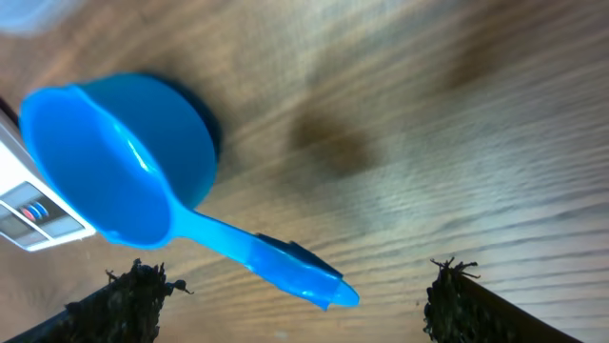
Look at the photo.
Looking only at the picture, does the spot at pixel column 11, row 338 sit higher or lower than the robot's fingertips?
lower
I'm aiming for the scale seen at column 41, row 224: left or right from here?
left
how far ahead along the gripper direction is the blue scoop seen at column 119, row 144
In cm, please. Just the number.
9
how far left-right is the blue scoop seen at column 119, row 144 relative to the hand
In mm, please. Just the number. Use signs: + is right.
-105
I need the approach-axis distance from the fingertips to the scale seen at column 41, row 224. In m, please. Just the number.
0.15
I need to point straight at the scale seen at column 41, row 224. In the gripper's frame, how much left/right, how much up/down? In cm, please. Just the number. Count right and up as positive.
(-23, -9)
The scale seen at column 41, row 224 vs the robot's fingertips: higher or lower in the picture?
higher
